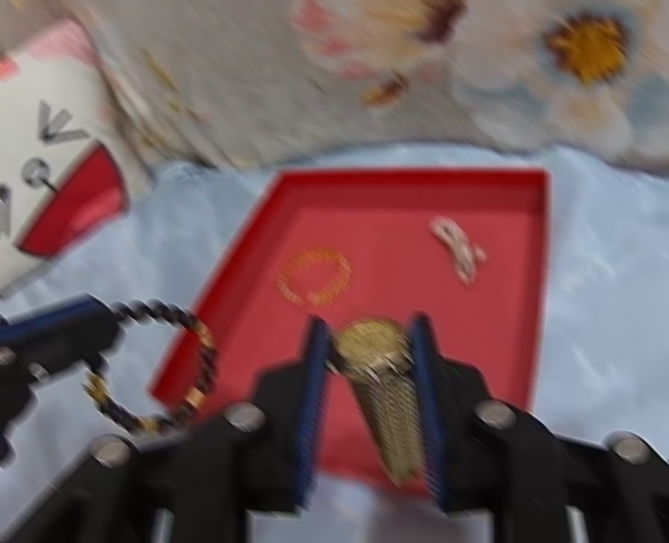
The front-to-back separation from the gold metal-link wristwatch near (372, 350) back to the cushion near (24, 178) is 0.361 m.
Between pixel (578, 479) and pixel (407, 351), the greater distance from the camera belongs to pixel (407, 351).
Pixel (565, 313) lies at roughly 0.284 m from the camera.
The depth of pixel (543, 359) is 0.272 m.
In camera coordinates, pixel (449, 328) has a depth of 0.305 m.
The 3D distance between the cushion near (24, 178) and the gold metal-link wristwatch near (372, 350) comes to 0.575 m.
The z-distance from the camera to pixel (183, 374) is 0.315 m.
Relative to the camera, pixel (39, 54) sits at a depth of 0.496 m.
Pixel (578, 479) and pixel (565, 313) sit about 0.248 m from each other.
